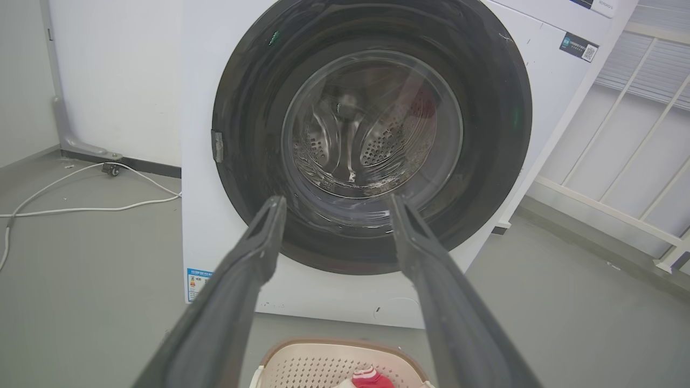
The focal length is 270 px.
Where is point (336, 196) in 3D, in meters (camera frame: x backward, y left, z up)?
(-0.554, 0.014, -0.022)

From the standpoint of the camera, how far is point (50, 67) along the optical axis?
2.803 feet

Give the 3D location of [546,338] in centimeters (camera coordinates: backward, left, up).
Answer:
(-82.0, -65.3, -48.7)

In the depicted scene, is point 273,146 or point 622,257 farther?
point 622,257

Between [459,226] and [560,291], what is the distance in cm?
94.6

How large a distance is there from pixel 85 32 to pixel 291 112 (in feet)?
3.070

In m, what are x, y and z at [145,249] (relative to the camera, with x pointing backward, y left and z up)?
(-0.756, 0.570, -0.181)

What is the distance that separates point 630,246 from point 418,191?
176.1 centimetres

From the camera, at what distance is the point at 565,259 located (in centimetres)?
129.1

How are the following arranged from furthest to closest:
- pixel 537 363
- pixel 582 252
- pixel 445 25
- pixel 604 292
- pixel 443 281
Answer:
pixel 582 252 → pixel 604 292 → pixel 537 363 → pixel 445 25 → pixel 443 281

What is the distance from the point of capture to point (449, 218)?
1.609ft

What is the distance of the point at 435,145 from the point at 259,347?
0.577 metres

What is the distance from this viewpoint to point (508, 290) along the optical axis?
3.227ft

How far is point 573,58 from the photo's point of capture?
39.9cm

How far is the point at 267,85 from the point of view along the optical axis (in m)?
0.378

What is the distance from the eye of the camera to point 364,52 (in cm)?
38.1

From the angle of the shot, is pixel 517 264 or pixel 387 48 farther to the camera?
pixel 517 264

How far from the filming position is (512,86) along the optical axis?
1.223 ft

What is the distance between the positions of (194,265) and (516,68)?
67.0cm

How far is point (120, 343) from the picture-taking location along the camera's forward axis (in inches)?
20.92

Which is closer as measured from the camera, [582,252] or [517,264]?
[517,264]

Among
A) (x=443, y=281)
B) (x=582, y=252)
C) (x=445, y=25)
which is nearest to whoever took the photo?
(x=443, y=281)

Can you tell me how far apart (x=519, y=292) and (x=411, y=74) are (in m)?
0.990
